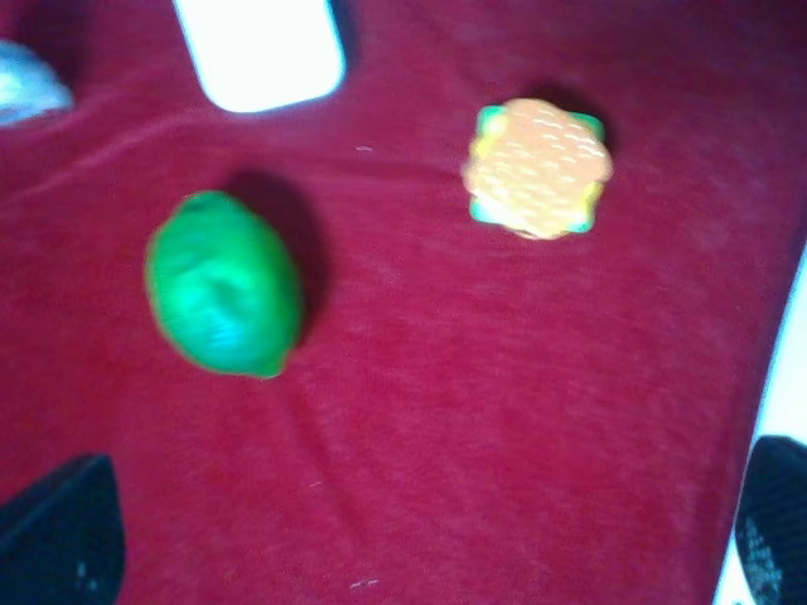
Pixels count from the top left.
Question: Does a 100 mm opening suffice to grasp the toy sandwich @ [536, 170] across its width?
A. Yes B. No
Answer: A

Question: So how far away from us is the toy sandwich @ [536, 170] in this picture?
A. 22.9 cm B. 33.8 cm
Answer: B

